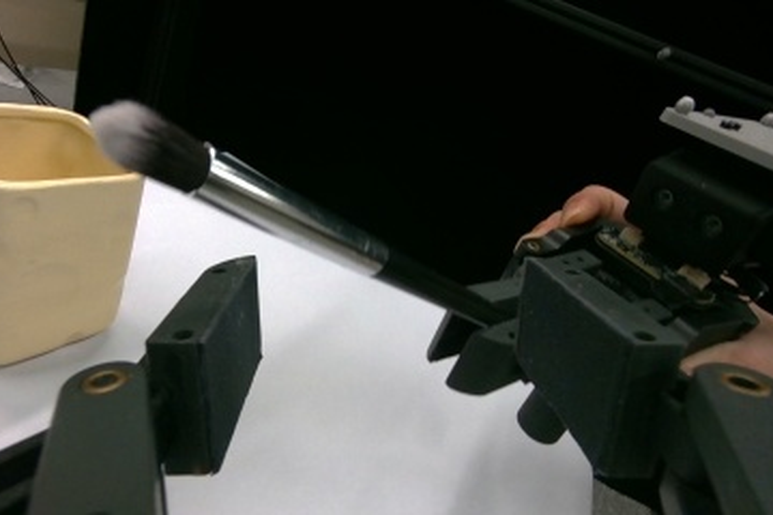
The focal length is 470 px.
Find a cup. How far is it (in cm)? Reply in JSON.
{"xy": [22, 204], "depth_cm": 18.9}
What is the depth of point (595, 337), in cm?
8.0
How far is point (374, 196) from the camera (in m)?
1.10
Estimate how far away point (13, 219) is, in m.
0.19
